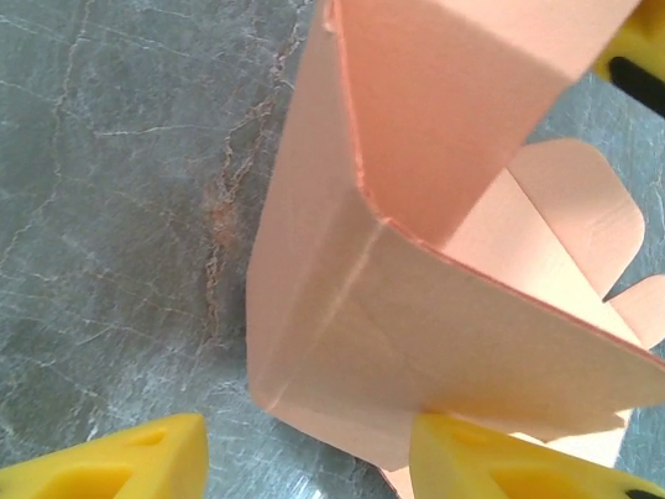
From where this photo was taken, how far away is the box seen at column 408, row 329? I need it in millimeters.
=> It's 72 millimeters away.
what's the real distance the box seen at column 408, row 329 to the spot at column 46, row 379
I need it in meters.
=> approx 0.099 meters
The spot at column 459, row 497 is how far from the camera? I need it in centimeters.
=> It's 6.7 centimeters away.
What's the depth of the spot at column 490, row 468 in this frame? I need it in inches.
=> Estimated at 2.8 inches.
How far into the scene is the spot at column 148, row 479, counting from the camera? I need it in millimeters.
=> That's 64 millimeters.
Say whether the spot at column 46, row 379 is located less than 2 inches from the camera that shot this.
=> No.
